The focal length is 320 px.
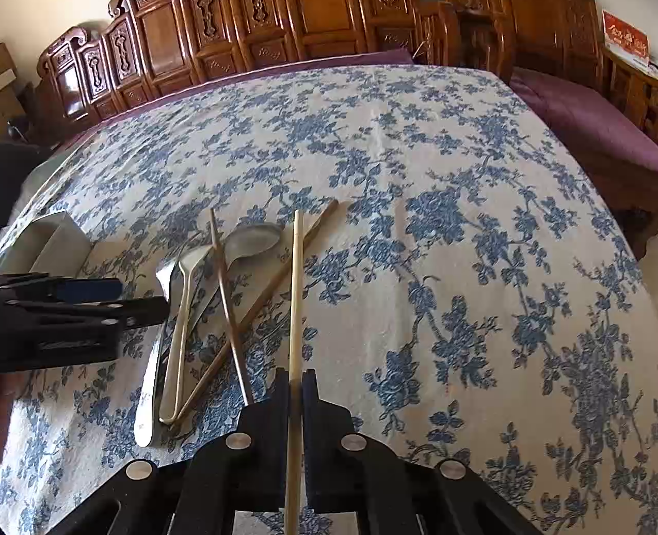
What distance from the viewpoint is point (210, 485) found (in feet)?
0.181

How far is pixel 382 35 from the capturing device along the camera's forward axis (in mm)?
943

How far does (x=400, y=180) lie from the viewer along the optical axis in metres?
0.273

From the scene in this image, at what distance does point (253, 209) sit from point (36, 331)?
20.8 cm

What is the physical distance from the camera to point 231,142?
376 mm

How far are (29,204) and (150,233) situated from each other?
1.770 feet

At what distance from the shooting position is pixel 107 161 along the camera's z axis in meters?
0.463

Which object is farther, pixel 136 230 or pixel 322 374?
pixel 136 230

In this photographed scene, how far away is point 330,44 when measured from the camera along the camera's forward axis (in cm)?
99.6

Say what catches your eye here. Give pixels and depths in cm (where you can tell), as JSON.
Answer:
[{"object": "pale chopstick", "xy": [295, 304]}, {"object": "table", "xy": [477, 273], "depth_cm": 20.0}]

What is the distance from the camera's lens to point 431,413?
0.485ft

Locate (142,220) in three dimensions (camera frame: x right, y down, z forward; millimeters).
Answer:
(-199, -56, 299)

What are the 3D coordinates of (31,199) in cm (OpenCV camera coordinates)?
(-68.7, -19.0, 48.9)

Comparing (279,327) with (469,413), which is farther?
(279,327)

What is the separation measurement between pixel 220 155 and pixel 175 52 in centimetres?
119.8

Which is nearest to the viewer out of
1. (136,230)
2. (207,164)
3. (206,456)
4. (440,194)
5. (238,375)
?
(206,456)

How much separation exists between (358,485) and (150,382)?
6.42 inches

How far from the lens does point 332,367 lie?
173 mm
